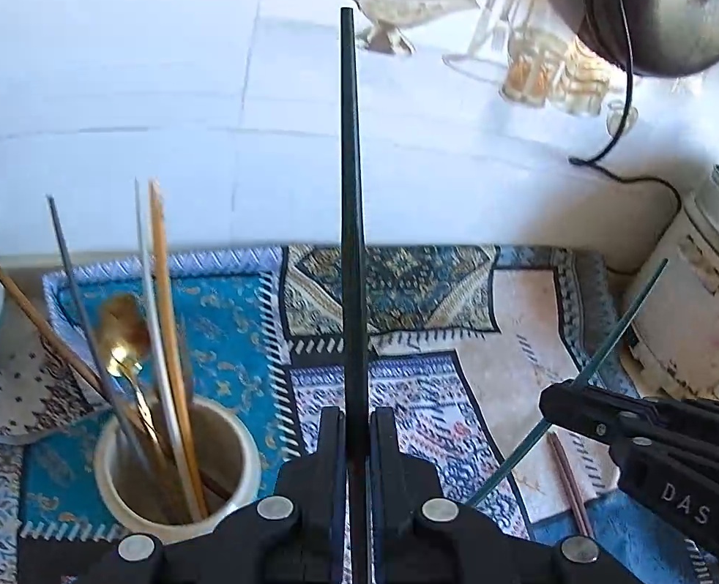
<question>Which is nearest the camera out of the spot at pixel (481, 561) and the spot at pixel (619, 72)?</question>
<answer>The spot at pixel (481, 561)</answer>
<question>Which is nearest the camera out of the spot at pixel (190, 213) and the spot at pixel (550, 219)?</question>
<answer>The spot at pixel (190, 213)</answer>
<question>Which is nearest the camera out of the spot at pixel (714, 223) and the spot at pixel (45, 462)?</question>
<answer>The spot at pixel (45, 462)</answer>
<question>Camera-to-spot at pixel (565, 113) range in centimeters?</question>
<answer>~39.1 cm</answer>
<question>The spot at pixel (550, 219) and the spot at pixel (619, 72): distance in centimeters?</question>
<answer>~19.4 cm</answer>
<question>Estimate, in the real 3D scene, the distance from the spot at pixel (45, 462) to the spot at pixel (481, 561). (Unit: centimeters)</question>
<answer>~34.3 cm</answer>
